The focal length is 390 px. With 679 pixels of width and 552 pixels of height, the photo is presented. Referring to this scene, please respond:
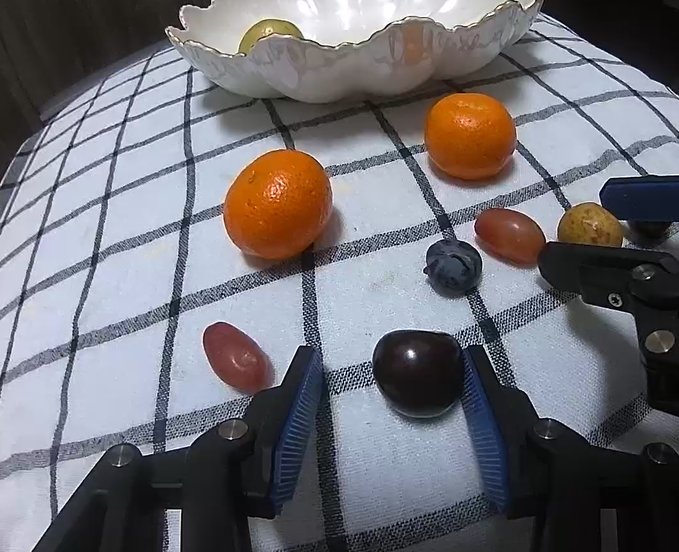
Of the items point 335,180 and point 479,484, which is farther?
point 335,180

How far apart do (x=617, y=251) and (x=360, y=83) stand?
15.6cm

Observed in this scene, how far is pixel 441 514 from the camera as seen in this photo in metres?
0.097

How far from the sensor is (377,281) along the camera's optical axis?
0.151 meters

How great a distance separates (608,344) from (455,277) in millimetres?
63

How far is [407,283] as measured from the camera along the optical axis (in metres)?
0.148

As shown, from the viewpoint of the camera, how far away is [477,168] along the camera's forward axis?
163 millimetres

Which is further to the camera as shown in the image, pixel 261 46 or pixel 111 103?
pixel 111 103

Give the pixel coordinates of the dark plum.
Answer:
[418, 381]

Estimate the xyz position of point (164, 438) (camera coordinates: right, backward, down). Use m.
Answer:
(-0.065, -0.125, 0.059)

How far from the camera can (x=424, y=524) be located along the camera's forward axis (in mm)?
96

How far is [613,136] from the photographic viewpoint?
0.580 feet

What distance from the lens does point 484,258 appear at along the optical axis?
14.7 cm

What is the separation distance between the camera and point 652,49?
36.2 centimetres

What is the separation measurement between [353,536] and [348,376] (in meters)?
0.054

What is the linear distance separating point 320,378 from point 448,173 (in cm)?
11.7

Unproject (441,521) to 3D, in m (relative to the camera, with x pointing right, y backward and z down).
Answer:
(0.027, -0.096, 0.072)

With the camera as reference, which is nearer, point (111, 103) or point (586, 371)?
point (586, 371)
